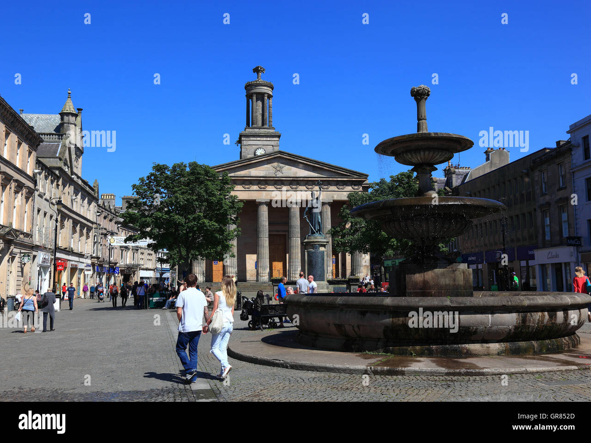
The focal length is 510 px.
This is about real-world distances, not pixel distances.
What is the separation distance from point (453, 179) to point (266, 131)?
2360 centimetres

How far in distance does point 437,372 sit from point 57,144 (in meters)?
48.2

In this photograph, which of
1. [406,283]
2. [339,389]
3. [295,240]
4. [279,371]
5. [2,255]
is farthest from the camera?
[295,240]

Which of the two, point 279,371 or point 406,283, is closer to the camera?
point 279,371

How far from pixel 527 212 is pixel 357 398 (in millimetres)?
42485

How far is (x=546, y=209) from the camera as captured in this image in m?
41.3

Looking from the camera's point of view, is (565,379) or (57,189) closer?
(565,379)

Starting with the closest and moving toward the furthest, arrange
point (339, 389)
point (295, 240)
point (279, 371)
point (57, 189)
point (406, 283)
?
point (339, 389), point (279, 371), point (406, 283), point (57, 189), point (295, 240)

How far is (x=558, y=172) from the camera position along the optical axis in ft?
131

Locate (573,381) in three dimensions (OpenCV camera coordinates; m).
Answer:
(3.83, 2.20, 7.05)

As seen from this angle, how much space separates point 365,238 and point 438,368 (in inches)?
1308

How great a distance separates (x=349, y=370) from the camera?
791cm

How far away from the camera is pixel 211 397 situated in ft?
22.1

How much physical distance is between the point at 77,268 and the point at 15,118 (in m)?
24.4

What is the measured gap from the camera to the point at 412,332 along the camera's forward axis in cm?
877

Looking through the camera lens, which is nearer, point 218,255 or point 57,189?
point 218,255

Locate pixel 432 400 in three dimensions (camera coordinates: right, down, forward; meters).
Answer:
(1.64, 2.14, 6.12)

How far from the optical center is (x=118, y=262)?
78750 mm

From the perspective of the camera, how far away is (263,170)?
55.4 metres

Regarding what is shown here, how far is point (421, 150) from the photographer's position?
1115cm

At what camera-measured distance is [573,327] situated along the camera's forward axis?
31.4 ft

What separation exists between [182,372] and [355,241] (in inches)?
1390
